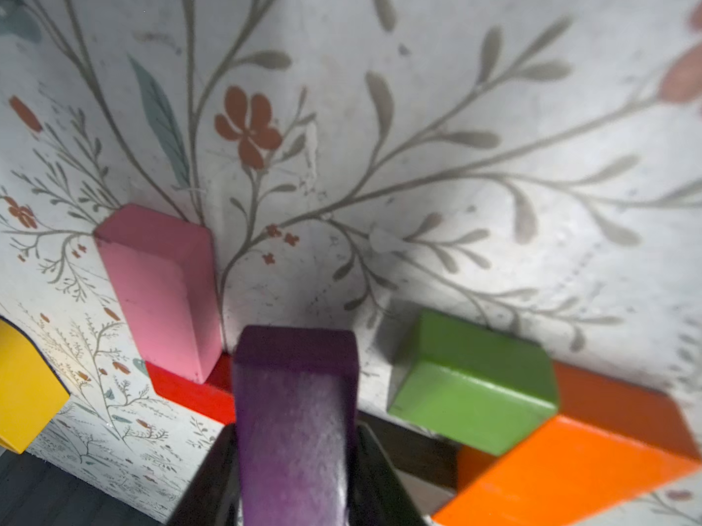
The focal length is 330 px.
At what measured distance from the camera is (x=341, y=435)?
0.080 meters

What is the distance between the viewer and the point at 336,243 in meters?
0.084

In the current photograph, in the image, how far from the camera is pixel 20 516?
20.31 inches

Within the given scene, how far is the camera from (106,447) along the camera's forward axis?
310mm

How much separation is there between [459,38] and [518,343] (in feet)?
0.216

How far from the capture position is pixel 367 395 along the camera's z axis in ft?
0.410

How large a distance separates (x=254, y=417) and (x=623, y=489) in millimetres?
93

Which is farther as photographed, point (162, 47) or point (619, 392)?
point (619, 392)

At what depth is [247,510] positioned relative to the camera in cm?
8.7

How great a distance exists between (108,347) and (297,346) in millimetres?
143

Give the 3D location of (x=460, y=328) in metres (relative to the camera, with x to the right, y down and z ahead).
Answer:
(0.026, 0.015, 0.088)

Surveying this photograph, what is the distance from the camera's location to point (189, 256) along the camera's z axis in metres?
0.083

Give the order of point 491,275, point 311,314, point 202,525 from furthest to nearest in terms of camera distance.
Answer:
point 311,314 > point 491,275 > point 202,525

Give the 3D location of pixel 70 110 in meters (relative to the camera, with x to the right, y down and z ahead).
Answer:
(-0.073, -0.037, 0.075)

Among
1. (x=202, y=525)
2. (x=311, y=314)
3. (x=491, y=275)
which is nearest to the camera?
(x=202, y=525)

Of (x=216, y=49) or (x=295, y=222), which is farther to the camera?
(x=295, y=222)

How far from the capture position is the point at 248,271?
0.321 ft

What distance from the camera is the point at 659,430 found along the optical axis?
0.086 metres

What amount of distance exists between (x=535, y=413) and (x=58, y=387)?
0.291m

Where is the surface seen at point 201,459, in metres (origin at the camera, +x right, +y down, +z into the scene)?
(-0.112, 0.135, 0.236)

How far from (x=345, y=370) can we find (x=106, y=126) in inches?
3.26

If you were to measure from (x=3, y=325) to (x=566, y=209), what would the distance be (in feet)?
0.891
